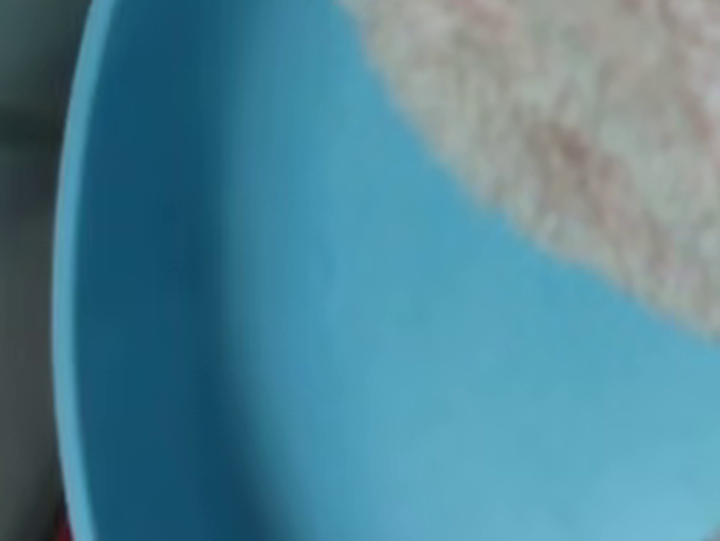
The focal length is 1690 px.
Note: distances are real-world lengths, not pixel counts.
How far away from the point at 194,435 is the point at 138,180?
3.1 centimetres

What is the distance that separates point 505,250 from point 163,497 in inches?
1.93

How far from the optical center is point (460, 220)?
202 mm

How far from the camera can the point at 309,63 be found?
208mm

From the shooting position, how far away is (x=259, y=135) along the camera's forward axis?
210 mm

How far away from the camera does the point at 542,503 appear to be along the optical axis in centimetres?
19.7

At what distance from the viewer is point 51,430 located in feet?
0.83

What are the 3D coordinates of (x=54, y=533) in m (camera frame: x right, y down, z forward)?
(-0.043, 0.037, 0.252)

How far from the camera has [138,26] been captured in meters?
0.20

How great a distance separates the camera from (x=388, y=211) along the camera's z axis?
0.21m

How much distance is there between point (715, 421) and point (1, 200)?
0.319 ft

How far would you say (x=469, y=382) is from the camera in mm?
202

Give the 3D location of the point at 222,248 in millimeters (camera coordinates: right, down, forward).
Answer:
(-17, -3, 212)

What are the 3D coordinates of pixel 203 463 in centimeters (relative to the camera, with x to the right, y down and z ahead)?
(-1.9, 2.3, 20.8)

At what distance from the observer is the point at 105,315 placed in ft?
0.66

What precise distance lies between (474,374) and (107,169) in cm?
4.9
